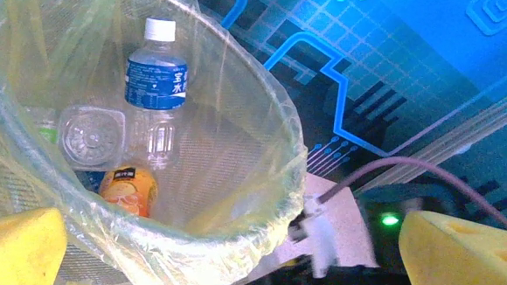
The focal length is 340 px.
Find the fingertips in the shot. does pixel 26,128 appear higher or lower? higher
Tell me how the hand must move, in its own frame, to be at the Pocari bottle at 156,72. 7.5 cm left, 5.3 cm down, 24.1 cm forward
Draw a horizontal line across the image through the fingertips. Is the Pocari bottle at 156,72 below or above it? above
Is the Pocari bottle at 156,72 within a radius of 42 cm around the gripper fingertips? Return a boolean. true
